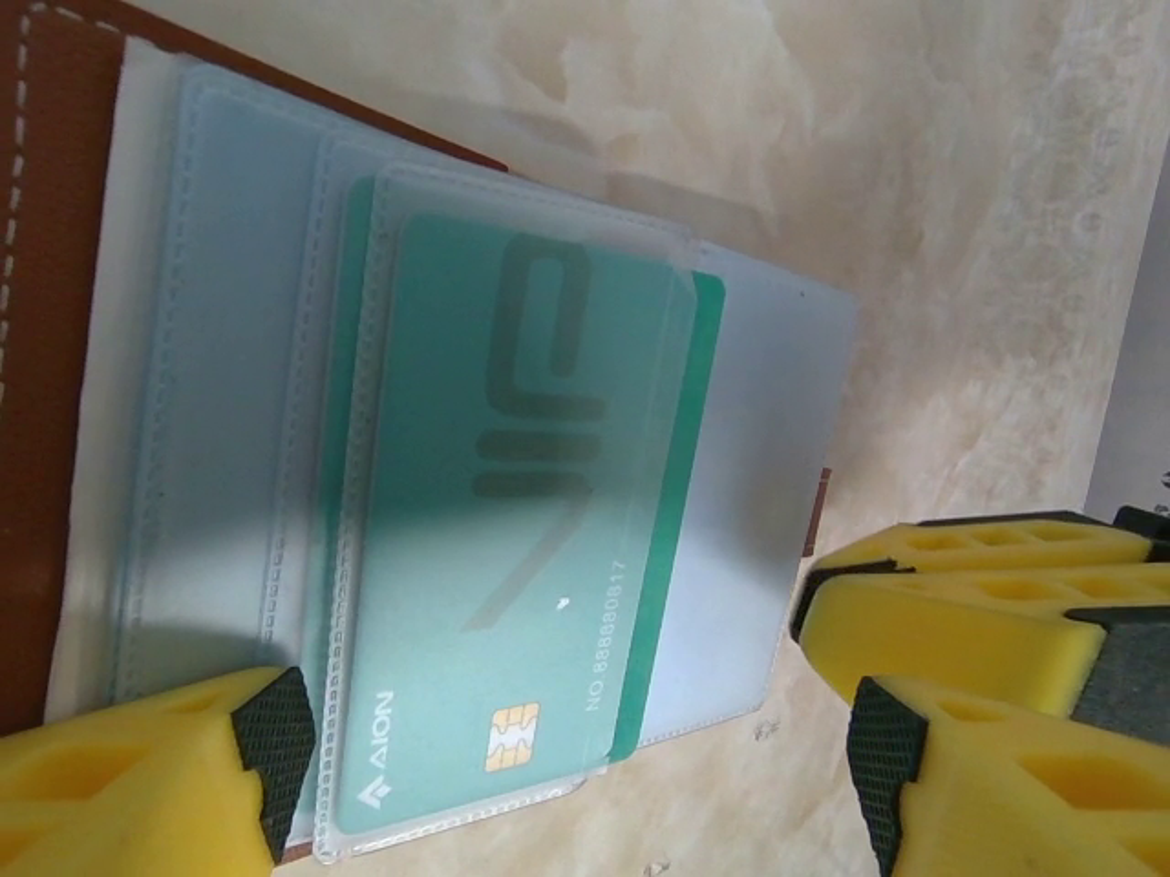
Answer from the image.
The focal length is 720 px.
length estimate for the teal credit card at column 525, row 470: 86 millimeters.
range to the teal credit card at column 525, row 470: 103 millimeters.
